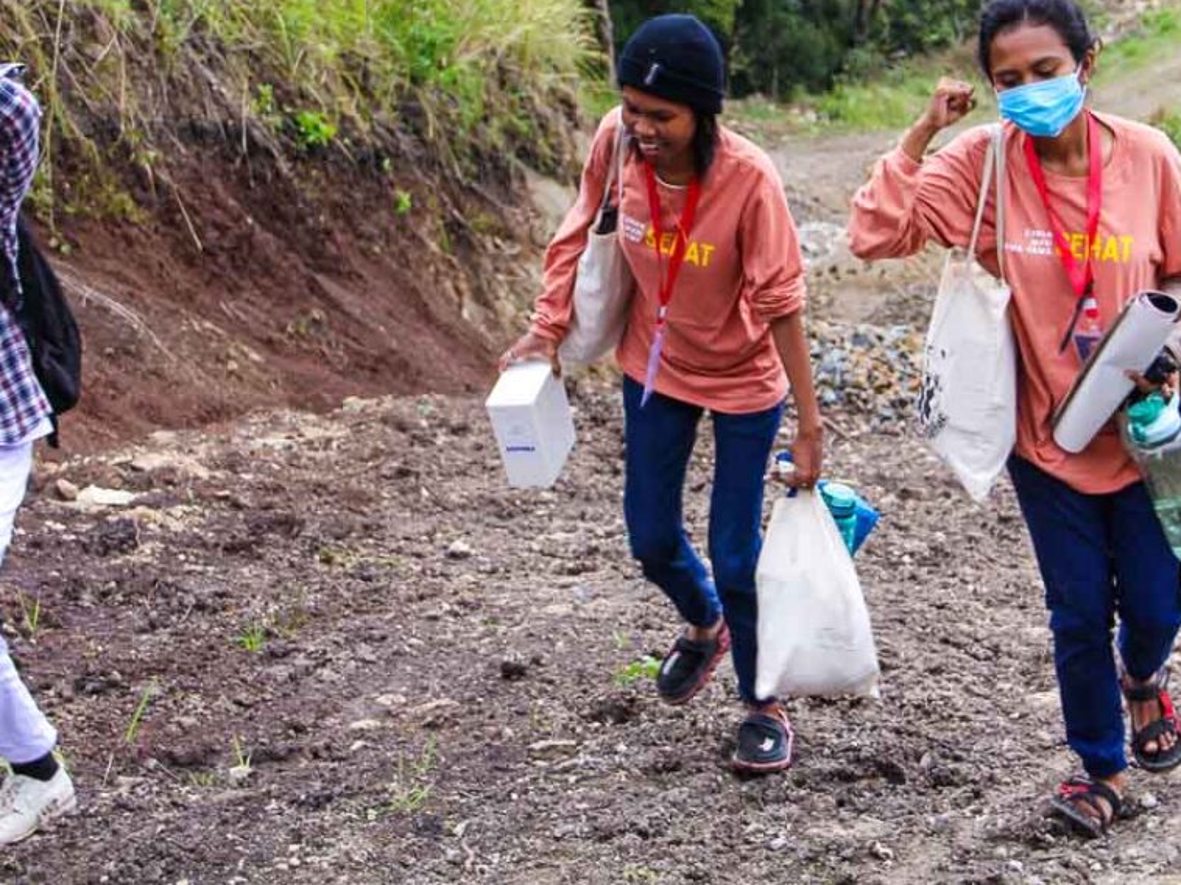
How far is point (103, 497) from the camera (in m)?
7.059
